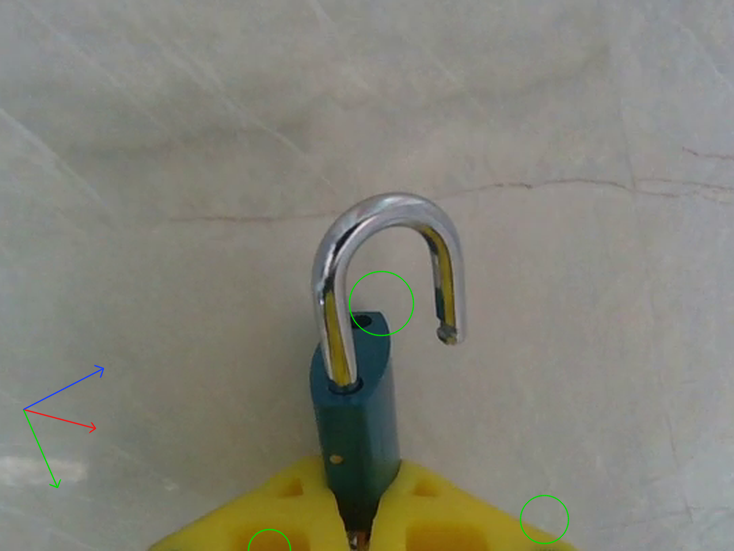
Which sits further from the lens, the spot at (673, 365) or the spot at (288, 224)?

The spot at (673, 365) is the more distant one.

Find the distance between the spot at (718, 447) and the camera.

The spot at (718, 447) sits about 12.7cm away.

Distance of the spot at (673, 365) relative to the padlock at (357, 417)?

I get 8.1cm.

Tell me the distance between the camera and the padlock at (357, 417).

I'd say 7.3cm.

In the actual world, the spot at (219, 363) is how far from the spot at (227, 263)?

My estimate is 1.7cm.

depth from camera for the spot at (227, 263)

The depth is 8.6cm.

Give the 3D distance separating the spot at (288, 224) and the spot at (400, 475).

It's about 4.4cm.

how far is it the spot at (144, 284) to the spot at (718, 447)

Just about 13.3cm.

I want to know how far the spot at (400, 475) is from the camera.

It's roughly 8.5cm from the lens.

